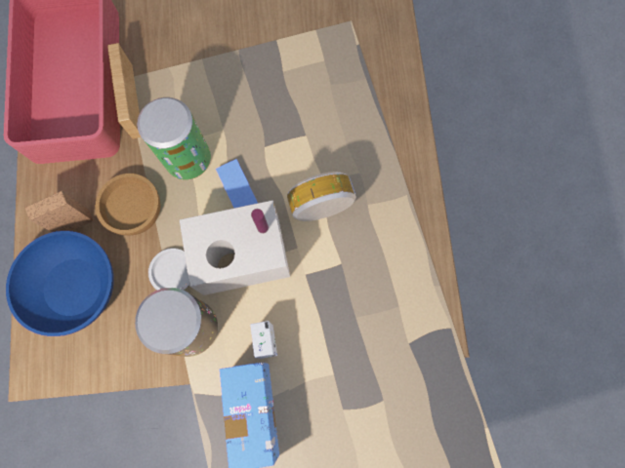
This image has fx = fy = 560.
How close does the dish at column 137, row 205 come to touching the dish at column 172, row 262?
0.037 m

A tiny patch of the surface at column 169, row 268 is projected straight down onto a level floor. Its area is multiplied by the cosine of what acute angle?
0°

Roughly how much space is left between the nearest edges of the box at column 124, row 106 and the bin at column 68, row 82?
0.005 m

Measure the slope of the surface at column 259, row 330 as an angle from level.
0°

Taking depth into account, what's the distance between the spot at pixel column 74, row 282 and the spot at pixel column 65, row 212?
0.097 m

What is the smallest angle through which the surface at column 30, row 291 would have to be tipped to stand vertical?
45°

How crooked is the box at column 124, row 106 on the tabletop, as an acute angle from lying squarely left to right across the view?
78°

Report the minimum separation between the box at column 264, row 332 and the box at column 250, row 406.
0.008 m

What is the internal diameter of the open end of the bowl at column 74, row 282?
0.125 m

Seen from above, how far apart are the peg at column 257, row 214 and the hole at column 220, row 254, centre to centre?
0.060 m

